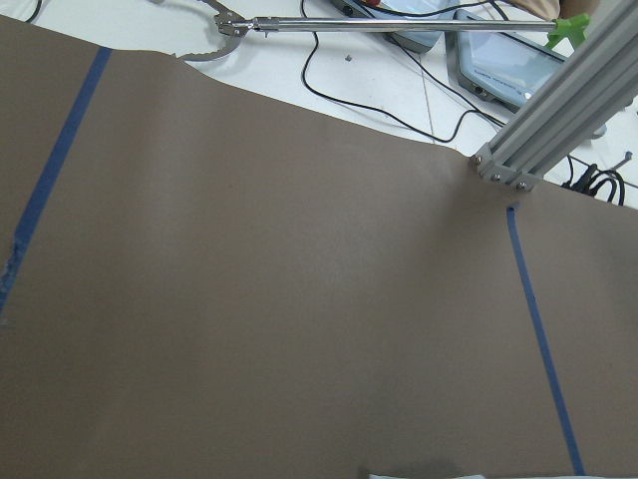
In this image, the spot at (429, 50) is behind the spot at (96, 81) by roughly 41 centimetres.
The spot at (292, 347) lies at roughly 31 centimetres from the camera.
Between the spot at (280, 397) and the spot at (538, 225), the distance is 33 centimetres.
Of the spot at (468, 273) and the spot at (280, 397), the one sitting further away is the spot at (468, 273).
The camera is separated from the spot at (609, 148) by 85 centimetres.
